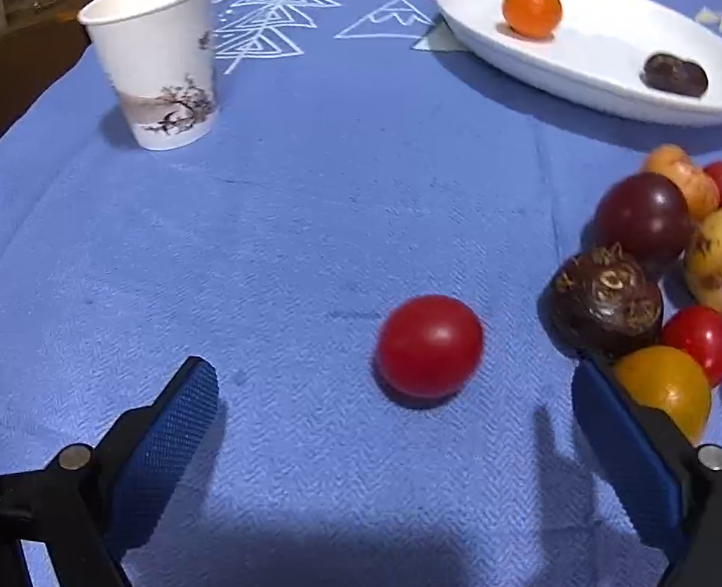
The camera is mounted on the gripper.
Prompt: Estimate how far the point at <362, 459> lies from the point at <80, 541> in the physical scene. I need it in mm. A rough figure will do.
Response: 88

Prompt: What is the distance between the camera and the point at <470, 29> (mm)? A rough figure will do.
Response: 223

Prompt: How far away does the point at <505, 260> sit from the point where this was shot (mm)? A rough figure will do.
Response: 170

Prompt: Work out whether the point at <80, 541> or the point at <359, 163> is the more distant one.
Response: point at <359, 163>

